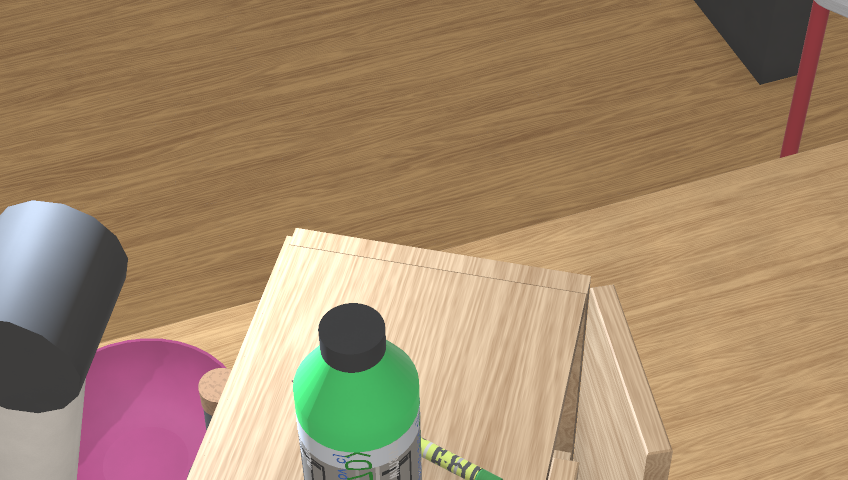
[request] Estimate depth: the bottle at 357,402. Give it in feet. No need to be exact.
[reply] 2 ft.
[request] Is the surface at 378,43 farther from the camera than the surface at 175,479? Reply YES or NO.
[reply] YES.
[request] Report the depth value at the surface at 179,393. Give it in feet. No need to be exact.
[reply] 5 ft.
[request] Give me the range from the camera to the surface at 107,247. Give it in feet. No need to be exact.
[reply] 3 ft.
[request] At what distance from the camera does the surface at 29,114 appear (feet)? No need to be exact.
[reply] 9 ft.
